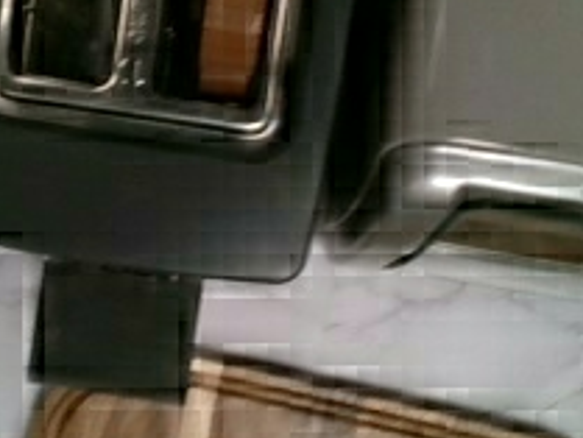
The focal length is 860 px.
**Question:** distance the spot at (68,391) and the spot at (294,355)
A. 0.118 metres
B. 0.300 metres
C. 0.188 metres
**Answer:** A. 0.118 metres

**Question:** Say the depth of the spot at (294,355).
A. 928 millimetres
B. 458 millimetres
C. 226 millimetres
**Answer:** B. 458 millimetres

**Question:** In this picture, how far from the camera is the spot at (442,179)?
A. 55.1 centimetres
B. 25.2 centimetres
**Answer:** B. 25.2 centimetres

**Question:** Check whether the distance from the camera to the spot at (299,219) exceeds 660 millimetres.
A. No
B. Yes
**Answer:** A. No

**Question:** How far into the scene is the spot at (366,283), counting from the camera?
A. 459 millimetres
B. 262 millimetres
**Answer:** A. 459 millimetres

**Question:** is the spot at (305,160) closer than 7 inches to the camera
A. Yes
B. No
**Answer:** B. No

